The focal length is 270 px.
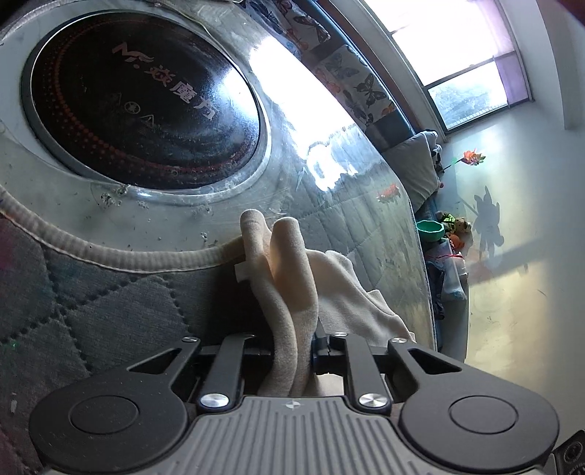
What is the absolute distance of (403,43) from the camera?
5.979 feet

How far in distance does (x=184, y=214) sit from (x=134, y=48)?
161 millimetres

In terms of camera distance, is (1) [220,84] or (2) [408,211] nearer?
(1) [220,84]

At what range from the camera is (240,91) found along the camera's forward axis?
0.237 metres

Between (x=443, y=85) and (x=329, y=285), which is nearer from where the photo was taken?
(x=329, y=285)

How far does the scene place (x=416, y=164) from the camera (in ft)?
6.329

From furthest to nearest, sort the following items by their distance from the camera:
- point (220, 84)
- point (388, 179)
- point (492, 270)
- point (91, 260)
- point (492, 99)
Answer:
point (492, 99)
point (492, 270)
point (388, 179)
point (220, 84)
point (91, 260)

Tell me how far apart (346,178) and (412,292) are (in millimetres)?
229

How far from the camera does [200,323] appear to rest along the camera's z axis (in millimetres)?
135

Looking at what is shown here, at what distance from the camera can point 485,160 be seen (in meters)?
2.088

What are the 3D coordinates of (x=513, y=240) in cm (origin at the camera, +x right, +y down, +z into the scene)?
(173.6, -13.1, 165.4)

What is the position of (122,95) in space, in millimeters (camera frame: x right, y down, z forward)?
(-115, -108, 132)

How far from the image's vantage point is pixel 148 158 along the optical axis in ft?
0.461

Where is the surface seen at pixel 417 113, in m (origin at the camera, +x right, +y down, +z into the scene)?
(1.249, -1.463, 2.315)

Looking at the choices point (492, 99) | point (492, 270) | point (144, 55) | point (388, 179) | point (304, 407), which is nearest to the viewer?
point (304, 407)

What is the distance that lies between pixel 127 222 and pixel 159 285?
0.037 meters

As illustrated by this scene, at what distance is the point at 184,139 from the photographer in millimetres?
167

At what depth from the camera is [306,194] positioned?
263mm

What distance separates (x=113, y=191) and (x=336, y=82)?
1.751 meters

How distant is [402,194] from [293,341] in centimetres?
60.5

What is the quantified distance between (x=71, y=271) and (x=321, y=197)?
0.241 meters

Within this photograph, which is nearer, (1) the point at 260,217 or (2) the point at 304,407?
(2) the point at 304,407

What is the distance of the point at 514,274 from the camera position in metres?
1.562
